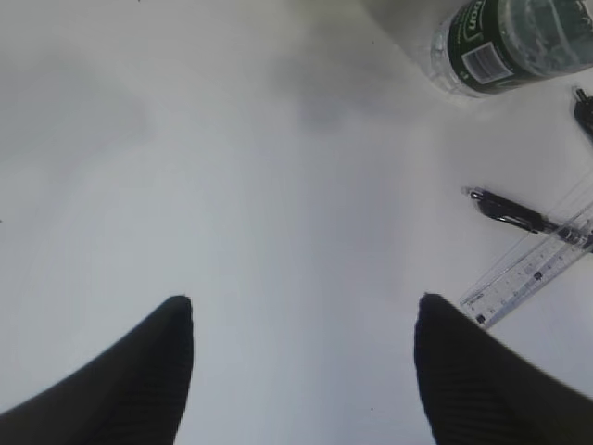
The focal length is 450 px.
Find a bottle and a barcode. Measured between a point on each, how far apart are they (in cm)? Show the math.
Bottle: pixel (497, 46), depth ≈ 23.6 cm
Barcode: pixel (485, 65), depth ≈ 25.3 cm
Gap across the image ≈ 0.4 cm
Depth gap = 25.3 − 23.6 = 1.7 cm
Total distance = √(gap across the image² + depth gap²) = √(0.4² + 1.7²) = 1.7 cm
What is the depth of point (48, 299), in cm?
28.5
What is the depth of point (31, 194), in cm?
28.0
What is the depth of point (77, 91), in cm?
27.9
